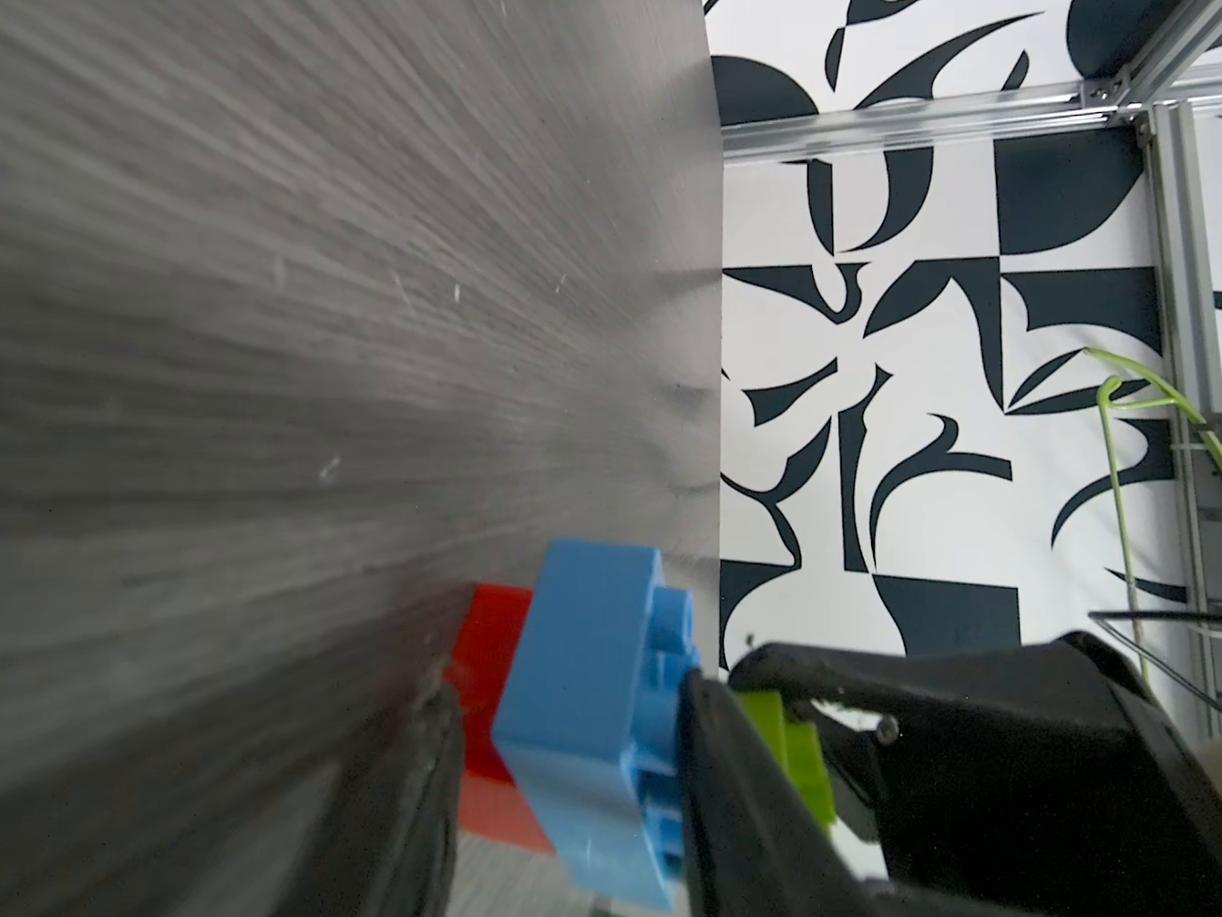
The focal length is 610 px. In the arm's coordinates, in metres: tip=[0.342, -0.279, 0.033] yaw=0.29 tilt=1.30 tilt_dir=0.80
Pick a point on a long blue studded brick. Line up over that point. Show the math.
Long blue studded brick: pixel (604, 654)
Spot straight below the gripper: (426, 695)
Offset right in the image ≈ -0.010 m, after correcting for the viewing angle (in raw pixels, the point is right of the landing spot)
Offset up in the image ≈ 0.013 m
Image right, in the arm's axes = (cos(yaw), sin(yaw)) = (cos(0.29), sin(0.29)) = (0.958, 0.286)
Image up, in the arm's axes = (-sin(yaw), cos(yaw)) = (-0.286, 0.958)
Move = offset right * image right + offset up * image up = -0.010 * (0.958, 0.286) + 0.013 * (-0.286, 0.958) = (-0.013, 0.010) m
New position = tip + move = (0.342, -0.279) + (-0.013, 0.010) = (0.329, -0.269) m
Distance to move = sqrt((-0.013)^2 + 0.010^2) = 0.016 m
Lined up to begin with (within 0.02 m)? 0.016 < 0.02, so yes
